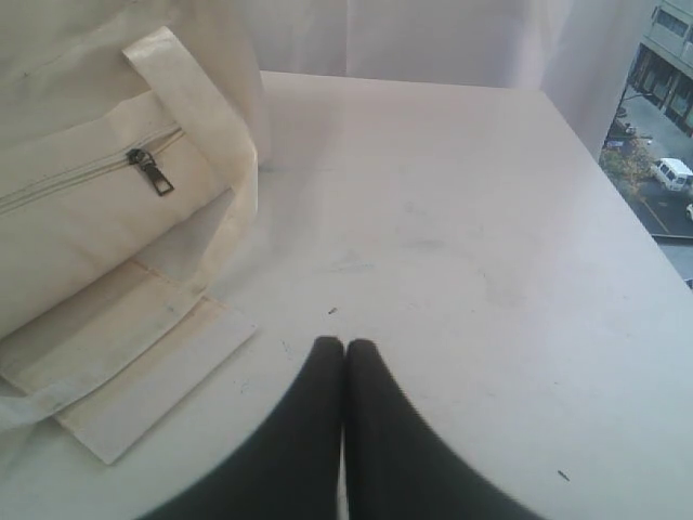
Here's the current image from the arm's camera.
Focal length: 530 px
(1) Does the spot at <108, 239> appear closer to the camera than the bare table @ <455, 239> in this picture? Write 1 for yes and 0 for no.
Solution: 1
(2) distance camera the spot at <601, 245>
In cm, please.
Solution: 42.9 centimetres.
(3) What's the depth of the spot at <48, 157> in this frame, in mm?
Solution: 303 millimetres.
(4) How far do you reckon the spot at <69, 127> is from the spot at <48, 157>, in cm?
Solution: 2.2 centimetres.
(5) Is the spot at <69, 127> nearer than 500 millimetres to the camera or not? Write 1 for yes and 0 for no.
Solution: 1
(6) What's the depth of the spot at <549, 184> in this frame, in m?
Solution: 0.500 metres.
